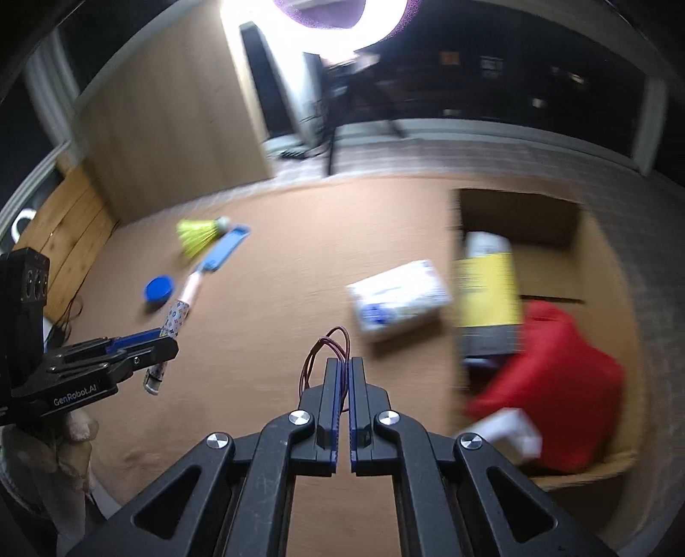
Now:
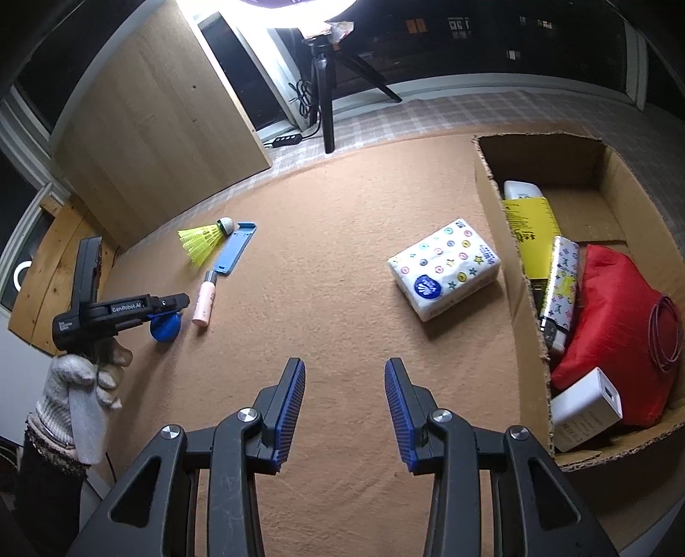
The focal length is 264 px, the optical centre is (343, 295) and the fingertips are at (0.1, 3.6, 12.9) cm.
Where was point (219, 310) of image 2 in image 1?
[202, 301]
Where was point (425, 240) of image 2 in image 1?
[389, 273]
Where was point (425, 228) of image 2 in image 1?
[395, 262]
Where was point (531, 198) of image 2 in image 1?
[496, 250]
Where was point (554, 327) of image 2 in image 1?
[482, 366]
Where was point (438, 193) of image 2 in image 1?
[415, 232]
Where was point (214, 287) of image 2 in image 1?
[201, 279]
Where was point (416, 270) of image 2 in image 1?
[373, 299]
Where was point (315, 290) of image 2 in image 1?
[288, 299]
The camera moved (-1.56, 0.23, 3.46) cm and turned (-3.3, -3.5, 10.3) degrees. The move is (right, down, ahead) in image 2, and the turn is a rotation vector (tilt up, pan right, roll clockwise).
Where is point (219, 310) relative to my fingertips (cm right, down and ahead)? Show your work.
Match in image 1: (202, 301)
Lens distortion: too large to triangulate
Depth by eye ≈ 29.2 cm
Right of the camera ≈ -15.0 cm
Down from the camera ≈ 1.8 cm
Offset = (right, down, depth) - fingertips = (-15.0, 1.8, 29.2) - (0.1, 3.6, 12.9) = (-15.1, -1.8, 16.3) cm
Would the fingertips close on that exact spot? no
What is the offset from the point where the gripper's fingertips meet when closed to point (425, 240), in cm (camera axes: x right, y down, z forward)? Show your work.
Match in image 1: (389, 273)
Lens distortion: too large to triangulate
Depth by eye ≈ 20.0 cm
Right of the camera ≈ 6.6 cm
Down from the camera ≈ -4.4 cm
Offset = (right, down, depth) - fingertips = (6.6, -4.4, 20.0) - (0.1, 3.6, 12.9) = (6.5, -8.0, 7.1) cm
Would the fingertips close on that exact spot? no
